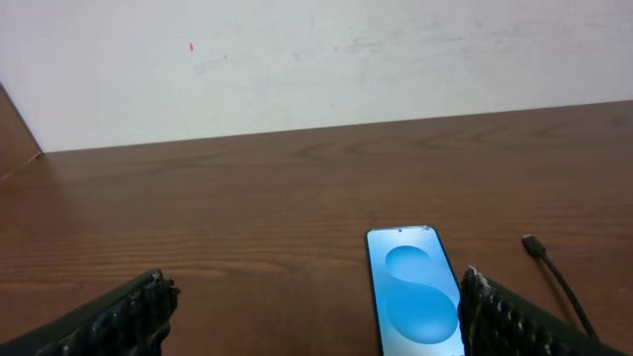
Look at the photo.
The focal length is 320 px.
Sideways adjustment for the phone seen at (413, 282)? 84 millimeters right.
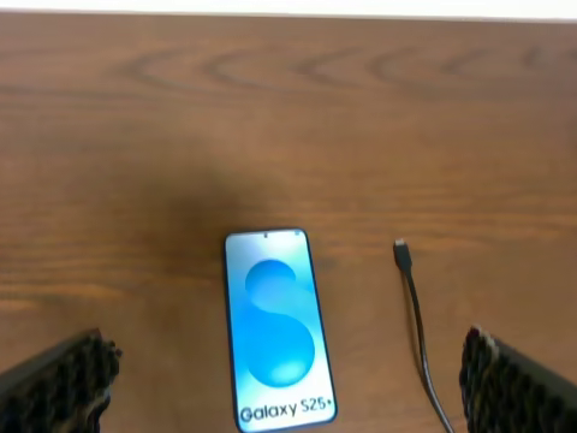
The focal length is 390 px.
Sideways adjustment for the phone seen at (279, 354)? 9 millimeters left.
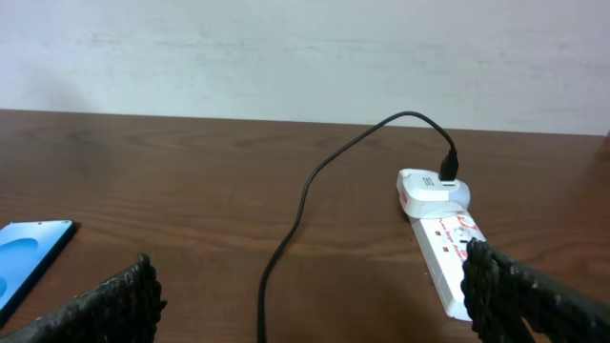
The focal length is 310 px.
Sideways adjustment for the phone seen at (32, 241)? 277 millimeters left.
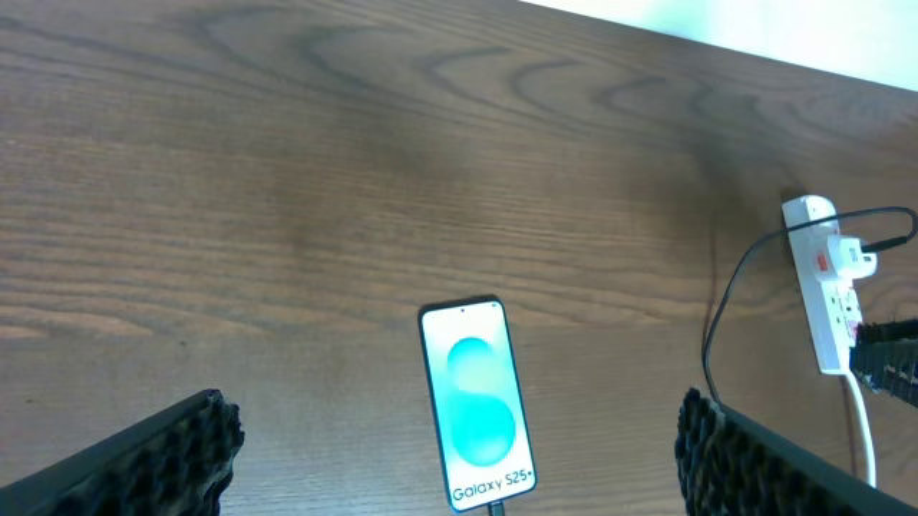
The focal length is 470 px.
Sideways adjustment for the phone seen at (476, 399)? 12 millimeters right.
